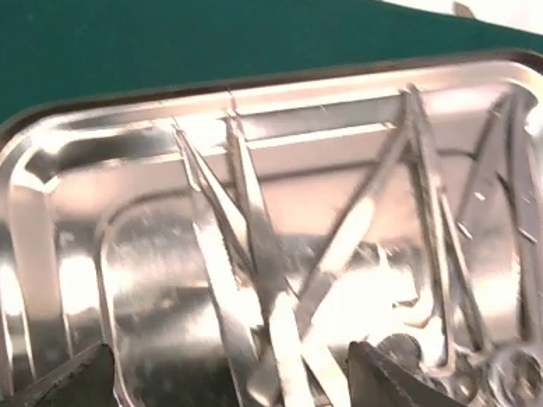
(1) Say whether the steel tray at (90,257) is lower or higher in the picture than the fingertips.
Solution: higher
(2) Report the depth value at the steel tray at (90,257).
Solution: 20.3 cm
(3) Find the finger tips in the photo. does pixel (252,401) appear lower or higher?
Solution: lower
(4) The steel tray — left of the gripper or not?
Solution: yes
